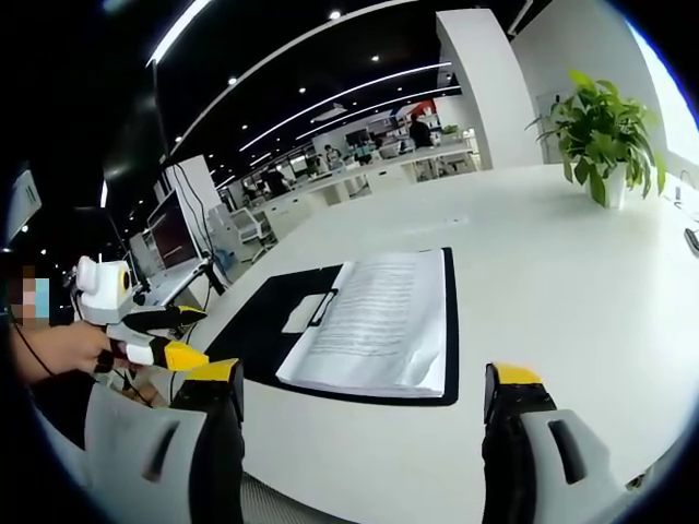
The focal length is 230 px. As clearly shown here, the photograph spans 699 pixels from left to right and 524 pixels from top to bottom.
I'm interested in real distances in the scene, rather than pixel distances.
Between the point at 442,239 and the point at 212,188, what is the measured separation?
494.8cm

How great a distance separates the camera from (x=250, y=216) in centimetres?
301.0

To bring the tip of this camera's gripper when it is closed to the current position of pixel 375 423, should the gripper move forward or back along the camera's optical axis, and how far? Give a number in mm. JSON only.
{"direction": "forward", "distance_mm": 69}

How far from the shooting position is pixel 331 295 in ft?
1.372

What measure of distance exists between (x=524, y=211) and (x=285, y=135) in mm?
6148

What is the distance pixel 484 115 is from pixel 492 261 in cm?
258.8

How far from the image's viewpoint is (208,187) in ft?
12.442

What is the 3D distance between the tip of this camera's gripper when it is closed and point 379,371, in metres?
0.123

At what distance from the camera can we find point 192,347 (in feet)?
1.431

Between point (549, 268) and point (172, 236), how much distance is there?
982mm

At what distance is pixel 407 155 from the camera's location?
285.5 cm

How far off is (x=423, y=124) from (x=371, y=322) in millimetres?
4701

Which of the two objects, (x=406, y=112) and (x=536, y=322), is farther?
(x=406, y=112)

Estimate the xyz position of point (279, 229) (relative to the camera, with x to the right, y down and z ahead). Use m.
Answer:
(-1.065, -0.496, 2.924)

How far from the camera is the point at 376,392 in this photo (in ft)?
0.722

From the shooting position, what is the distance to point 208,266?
597 millimetres

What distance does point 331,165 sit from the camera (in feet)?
17.782

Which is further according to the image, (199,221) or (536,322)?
(199,221)

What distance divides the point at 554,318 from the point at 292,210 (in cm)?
282.0

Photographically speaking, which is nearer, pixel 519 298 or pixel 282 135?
pixel 519 298

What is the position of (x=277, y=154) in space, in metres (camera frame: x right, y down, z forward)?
(-2.117, -2.946, 5.264)

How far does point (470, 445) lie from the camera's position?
0.138 m

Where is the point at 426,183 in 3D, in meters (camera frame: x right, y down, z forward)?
(0.314, -0.386, 0.991)

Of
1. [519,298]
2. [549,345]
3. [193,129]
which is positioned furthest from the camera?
[193,129]

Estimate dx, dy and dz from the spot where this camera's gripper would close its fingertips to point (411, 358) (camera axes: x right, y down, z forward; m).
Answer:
(0.052, 0.037, 0.106)

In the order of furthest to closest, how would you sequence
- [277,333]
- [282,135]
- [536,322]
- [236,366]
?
[282,135]
[277,333]
[536,322]
[236,366]

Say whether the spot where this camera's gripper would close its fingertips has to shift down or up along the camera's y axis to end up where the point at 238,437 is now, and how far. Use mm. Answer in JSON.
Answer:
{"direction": "down", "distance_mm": 30}
